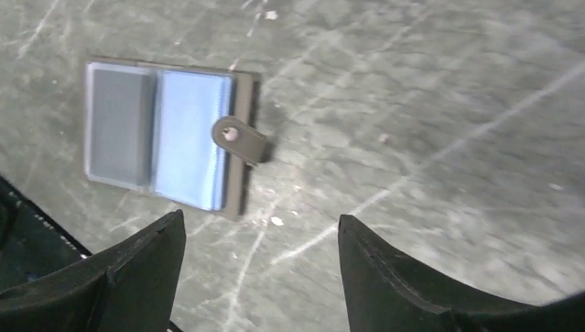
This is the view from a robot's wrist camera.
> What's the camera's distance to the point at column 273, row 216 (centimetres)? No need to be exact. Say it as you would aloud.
Twenty-nine centimetres.
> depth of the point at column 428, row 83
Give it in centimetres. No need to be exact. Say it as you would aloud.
Twenty-four centimetres.
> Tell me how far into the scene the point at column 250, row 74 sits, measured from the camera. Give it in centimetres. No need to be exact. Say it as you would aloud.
Twenty-eight centimetres.
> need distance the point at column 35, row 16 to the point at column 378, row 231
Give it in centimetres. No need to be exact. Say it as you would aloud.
Thirty-four centimetres.
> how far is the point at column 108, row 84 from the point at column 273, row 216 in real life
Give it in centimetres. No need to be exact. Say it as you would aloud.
Seventeen centimetres.
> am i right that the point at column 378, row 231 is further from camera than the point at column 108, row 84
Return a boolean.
False
